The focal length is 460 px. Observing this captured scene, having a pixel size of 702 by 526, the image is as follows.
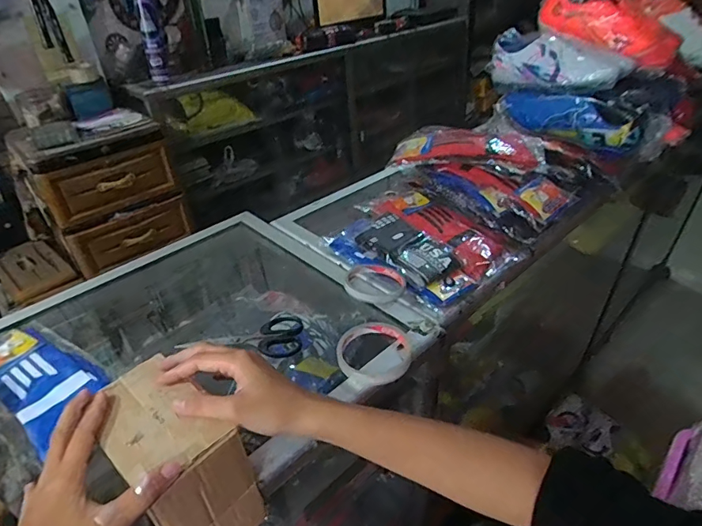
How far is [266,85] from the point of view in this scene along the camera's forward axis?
2.047 m

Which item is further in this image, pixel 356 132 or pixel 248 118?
pixel 356 132

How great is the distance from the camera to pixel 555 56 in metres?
0.842

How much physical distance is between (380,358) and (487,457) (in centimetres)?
18.6

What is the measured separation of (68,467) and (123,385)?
0.272ft

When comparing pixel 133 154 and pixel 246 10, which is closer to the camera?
pixel 133 154

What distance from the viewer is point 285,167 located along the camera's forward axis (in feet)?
7.342

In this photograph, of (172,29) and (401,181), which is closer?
(401,181)

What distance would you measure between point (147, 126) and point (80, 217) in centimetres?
37.6

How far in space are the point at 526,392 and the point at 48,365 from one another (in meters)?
1.296

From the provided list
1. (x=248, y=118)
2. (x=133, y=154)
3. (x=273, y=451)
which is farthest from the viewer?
(x=248, y=118)

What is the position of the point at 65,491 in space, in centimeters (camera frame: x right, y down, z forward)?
(-20.2, 16.2, 32.2)

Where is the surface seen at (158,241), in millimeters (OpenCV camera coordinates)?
(-715, -81, 1692)

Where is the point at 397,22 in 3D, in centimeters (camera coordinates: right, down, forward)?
(23.4, -121.9, 230.8)

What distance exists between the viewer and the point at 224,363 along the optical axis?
1.280 feet

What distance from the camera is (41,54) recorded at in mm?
1579

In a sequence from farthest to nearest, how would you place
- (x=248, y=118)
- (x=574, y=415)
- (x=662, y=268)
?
(x=662, y=268) → (x=248, y=118) → (x=574, y=415)

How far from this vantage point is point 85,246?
153.5cm

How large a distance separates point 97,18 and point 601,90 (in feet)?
5.878

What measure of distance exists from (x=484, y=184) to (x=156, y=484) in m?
0.614

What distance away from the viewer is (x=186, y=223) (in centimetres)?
177.6

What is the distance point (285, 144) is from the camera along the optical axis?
2198 mm

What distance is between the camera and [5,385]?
50.1cm
